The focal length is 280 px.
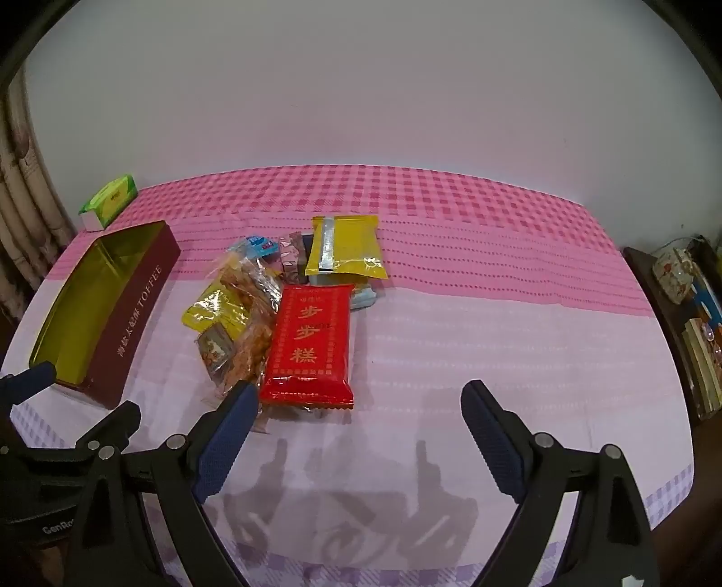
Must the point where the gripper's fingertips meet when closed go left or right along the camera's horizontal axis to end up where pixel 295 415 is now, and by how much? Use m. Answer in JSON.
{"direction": "left", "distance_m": 0.049}

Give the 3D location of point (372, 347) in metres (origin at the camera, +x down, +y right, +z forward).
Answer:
(0.035, 0.010, 0.232)

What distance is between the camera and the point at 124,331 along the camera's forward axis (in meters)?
0.209

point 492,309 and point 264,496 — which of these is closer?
point 264,496

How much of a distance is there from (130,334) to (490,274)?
399 mm

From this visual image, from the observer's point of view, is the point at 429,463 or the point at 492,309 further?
the point at 492,309

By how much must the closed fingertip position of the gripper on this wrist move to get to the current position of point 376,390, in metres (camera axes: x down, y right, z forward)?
(0.028, 0.011, 0.079)

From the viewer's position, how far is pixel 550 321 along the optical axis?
24.8 centimetres

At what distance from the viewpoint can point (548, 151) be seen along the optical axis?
377 mm

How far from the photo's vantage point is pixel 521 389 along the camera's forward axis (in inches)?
8.03

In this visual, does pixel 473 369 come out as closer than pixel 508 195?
Yes

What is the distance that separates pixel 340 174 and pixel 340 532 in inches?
18.57

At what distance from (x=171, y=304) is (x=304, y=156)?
35.0 centimetres

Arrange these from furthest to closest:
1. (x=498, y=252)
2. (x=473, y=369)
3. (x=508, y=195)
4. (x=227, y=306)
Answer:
(x=508, y=195), (x=498, y=252), (x=227, y=306), (x=473, y=369)

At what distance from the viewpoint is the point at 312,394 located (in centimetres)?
17.0

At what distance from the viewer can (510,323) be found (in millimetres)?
246

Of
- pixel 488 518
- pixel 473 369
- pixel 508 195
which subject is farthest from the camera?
pixel 508 195

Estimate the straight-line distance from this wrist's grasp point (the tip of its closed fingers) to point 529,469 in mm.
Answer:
86

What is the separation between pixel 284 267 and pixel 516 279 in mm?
254

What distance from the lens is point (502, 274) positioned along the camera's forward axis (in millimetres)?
288

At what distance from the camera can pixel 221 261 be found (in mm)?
303

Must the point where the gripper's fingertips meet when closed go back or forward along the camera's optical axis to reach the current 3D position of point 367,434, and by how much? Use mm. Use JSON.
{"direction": "forward", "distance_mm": 57}

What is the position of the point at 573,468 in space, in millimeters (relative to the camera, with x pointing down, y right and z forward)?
(46, 60, 51)

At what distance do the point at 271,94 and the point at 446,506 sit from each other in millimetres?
583

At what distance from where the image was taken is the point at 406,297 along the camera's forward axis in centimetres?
26.6

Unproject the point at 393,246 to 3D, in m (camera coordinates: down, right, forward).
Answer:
(-0.068, 0.039, 0.313)

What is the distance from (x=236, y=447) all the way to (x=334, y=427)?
116mm
